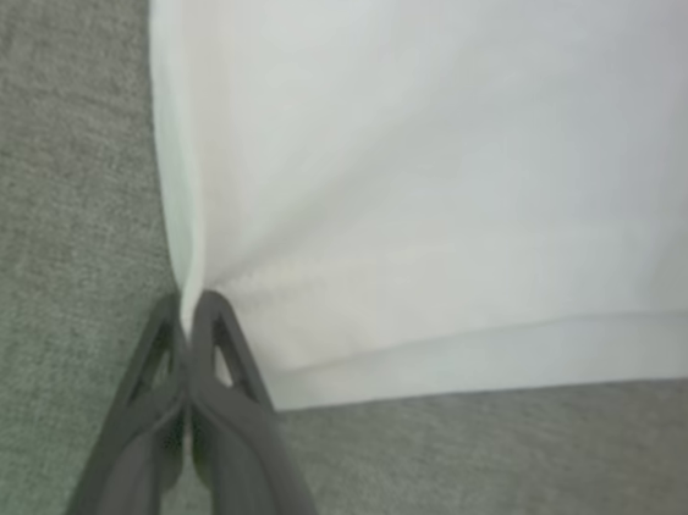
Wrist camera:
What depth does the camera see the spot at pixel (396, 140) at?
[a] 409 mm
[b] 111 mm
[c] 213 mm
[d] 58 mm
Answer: [b] 111 mm
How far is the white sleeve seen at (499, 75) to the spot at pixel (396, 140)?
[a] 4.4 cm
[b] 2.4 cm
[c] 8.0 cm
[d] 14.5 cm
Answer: [b] 2.4 cm
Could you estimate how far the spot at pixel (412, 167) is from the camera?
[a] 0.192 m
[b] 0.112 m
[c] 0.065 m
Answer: [b] 0.112 m
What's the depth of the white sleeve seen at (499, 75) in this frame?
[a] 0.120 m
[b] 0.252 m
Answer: [a] 0.120 m
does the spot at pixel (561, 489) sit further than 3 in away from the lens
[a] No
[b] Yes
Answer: [b] Yes
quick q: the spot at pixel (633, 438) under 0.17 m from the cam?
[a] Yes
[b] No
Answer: [a] Yes
